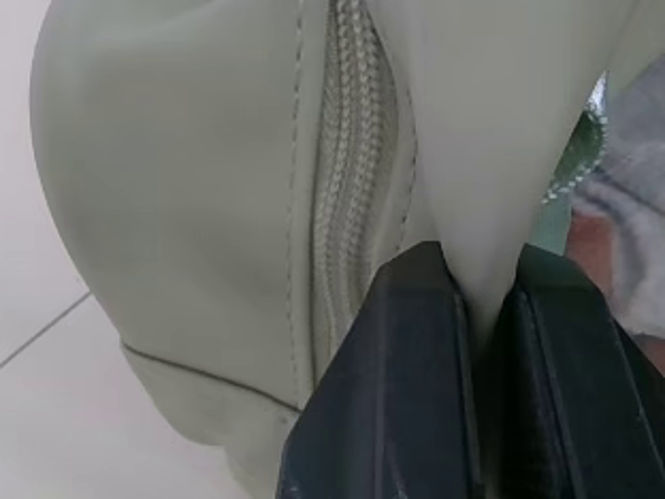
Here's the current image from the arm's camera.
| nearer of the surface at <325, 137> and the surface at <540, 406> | the surface at <540, 406> |
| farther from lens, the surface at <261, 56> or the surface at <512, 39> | the surface at <261, 56> |
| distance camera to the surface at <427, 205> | 94 millimetres |
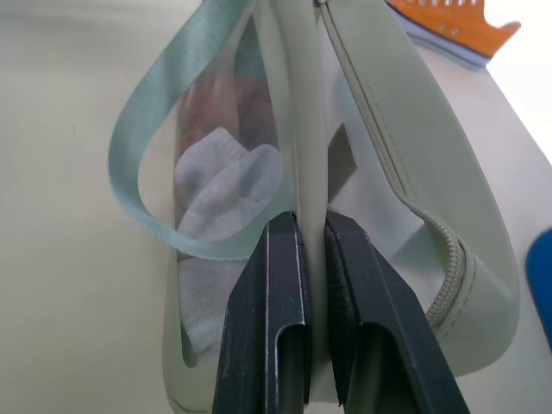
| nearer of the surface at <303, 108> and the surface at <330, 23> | the surface at <303, 108> |
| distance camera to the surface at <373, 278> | 64 millimetres |
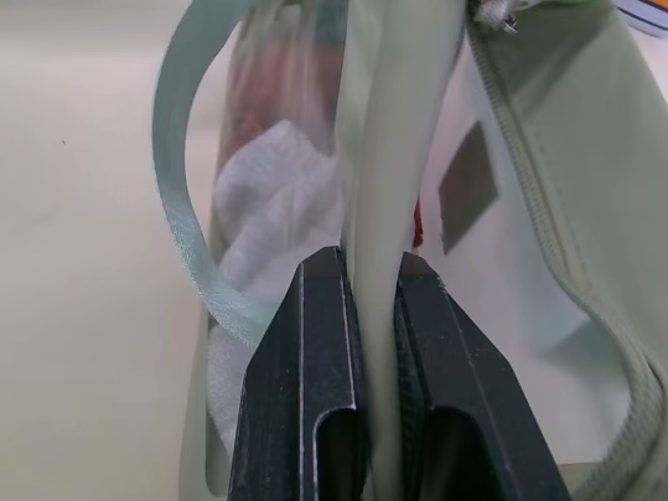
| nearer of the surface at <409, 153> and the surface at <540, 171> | the surface at <409, 153> |
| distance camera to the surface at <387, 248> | 71 millimetres |
